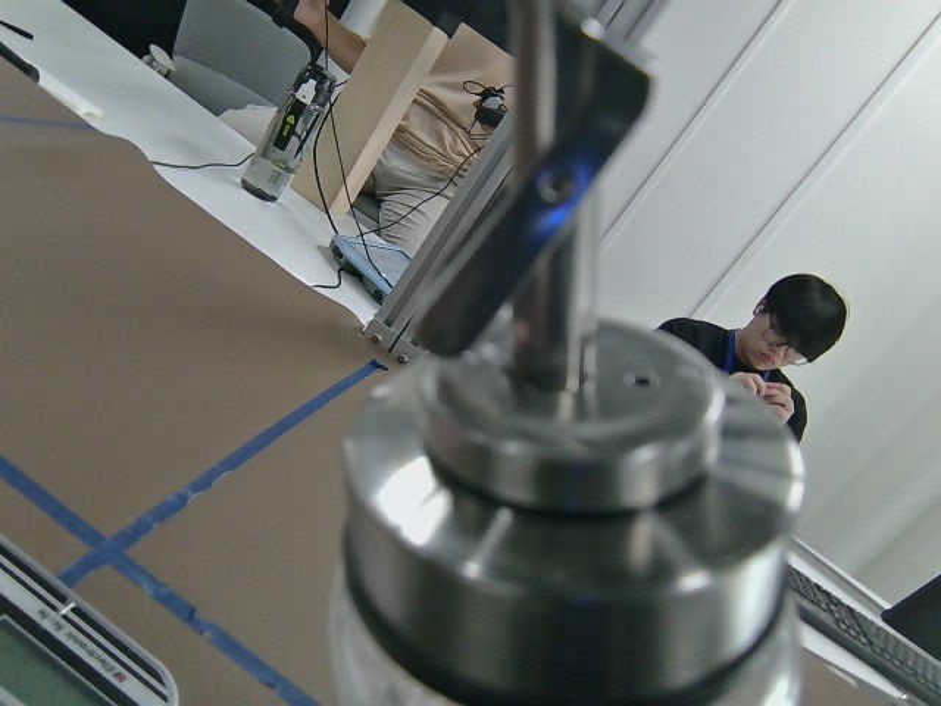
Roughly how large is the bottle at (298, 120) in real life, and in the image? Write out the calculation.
True size ≈ 24.1 cm
Opposite edges: (254, 195), (327, 73)
Apparent size = sqrt((327 - 254)^2 + (195 - 73)^2) = 142 px
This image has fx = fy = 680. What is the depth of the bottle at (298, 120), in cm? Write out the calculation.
Distance = focal length * true size / apparent size = 680 * 24.1 / 142 = 115.4 cm
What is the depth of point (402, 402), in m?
0.144
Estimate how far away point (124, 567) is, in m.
0.312
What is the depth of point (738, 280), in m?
2.383
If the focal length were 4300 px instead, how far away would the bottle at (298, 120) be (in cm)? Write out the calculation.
Distance = focal length * true size / apparent size = 4300 * 24.1 / 142 = 729.8 cm
